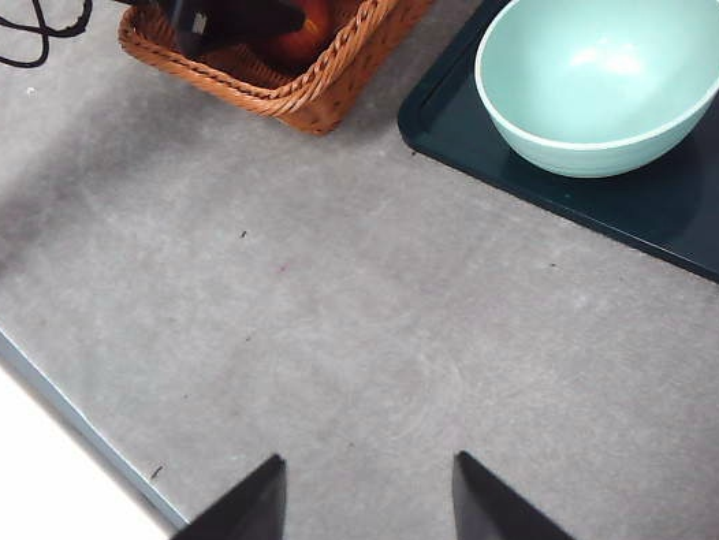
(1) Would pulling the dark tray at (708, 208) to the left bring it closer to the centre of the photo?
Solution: Yes.
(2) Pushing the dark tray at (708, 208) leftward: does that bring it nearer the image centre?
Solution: Yes.
